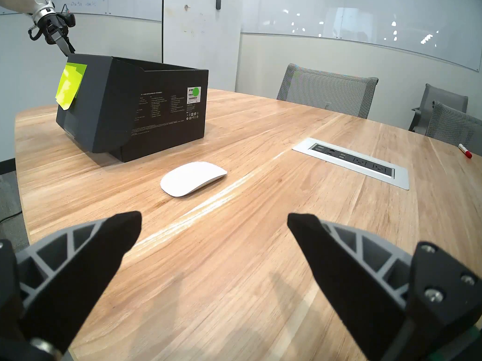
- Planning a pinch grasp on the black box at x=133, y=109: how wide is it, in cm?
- 27.0 cm
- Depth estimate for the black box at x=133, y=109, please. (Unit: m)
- 0.373 m
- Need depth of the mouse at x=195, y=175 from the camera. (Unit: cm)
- 34.1 cm
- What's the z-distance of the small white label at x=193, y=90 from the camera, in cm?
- 46.5 cm
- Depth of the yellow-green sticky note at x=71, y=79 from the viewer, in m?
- 0.417 m
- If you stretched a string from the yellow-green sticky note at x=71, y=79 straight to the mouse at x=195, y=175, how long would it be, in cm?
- 32.0 cm
